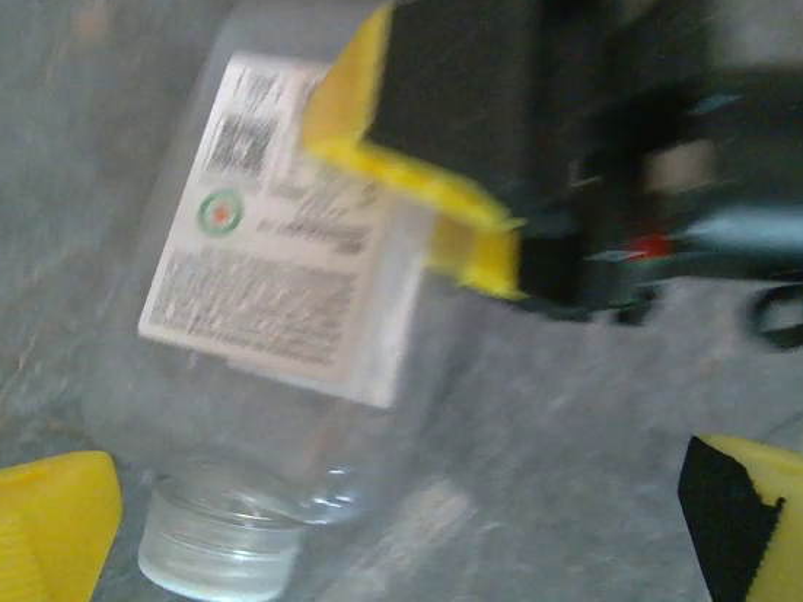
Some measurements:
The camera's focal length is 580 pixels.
Which half, bottom or top, does the bottle at 271,357 occupy after the frame is given a three-quarter turn anticlockwise?
Answer:
top
Where, right or left, would the bottle at 271,357 be in a left-right mirrored copy of the picture?
Answer:
right
